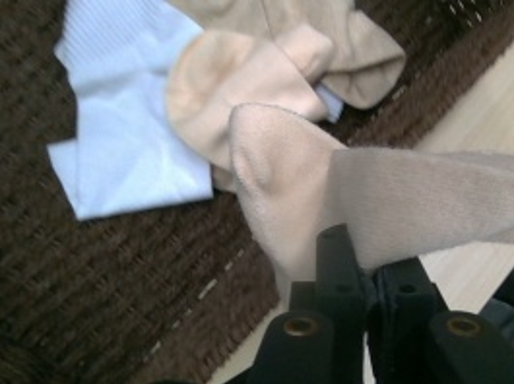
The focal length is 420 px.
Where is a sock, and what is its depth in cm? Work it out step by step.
Position in the image: (237, 68)
Endpoints: (184, 139), (317, 32)
Size in the image = √((317 − 184)² + (139 − 32)²) = 171 px
Actual size ≈ 10.5 cm
Depth = focal length × actual size ÷ size in the image = 420 × 10.5 ÷ 171 = 25.8 cm
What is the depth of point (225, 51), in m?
0.264
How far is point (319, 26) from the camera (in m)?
0.273
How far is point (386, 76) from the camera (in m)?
0.296
